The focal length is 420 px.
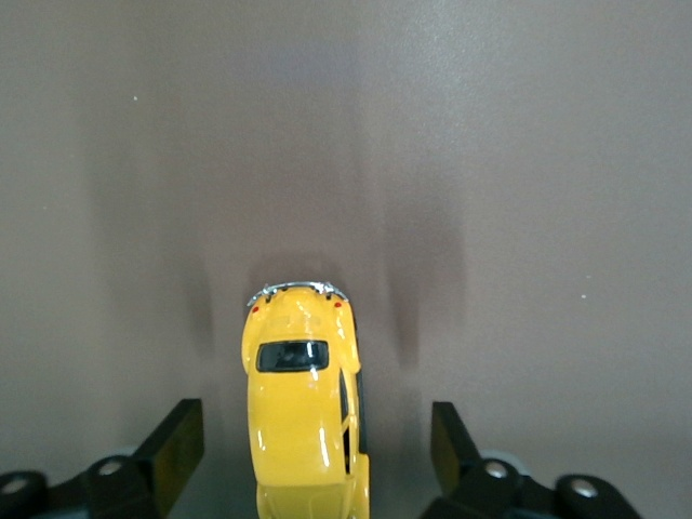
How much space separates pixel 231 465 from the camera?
187 millimetres

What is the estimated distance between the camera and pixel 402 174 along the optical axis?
17.0 cm

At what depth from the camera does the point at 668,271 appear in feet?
0.561

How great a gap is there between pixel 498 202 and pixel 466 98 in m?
0.044

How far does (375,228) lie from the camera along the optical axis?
0.173m

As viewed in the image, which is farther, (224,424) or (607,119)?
(224,424)

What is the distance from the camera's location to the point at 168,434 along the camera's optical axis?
4.98 inches

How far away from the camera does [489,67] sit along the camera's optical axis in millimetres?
165

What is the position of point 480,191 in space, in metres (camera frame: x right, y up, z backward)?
(0.054, 0.028, -0.170)

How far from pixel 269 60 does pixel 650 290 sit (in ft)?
0.599

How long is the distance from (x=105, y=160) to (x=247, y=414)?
125mm

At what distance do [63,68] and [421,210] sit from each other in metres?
0.159

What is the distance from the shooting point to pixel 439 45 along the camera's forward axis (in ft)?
0.539

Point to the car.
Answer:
[304,411]

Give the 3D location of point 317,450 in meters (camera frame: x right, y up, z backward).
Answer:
(-0.011, -0.067, -0.147)

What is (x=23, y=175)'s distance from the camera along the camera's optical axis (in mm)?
176
